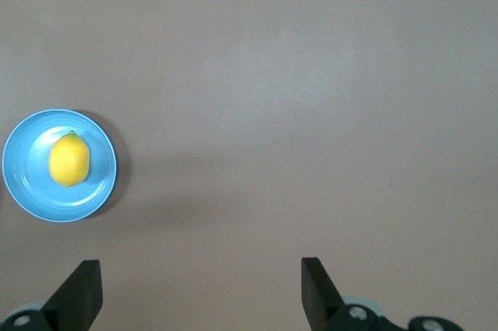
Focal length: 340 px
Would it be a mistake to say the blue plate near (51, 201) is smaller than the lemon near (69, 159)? yes
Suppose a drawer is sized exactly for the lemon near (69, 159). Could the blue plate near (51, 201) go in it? no
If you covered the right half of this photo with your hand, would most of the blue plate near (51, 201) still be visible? yes
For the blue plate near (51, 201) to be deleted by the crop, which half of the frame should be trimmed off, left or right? left
